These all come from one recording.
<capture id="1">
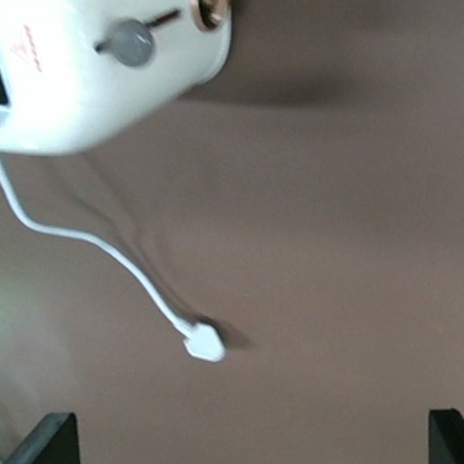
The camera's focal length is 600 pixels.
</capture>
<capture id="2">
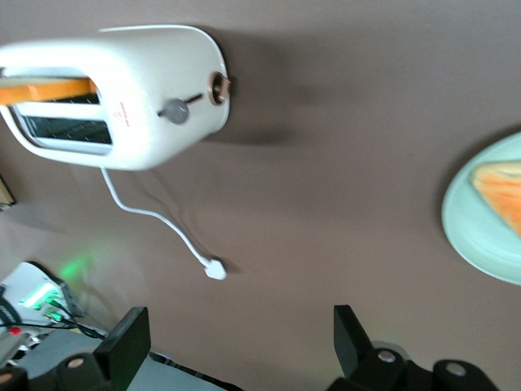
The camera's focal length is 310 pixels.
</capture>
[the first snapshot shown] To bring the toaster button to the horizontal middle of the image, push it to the right.
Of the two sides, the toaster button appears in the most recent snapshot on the left.
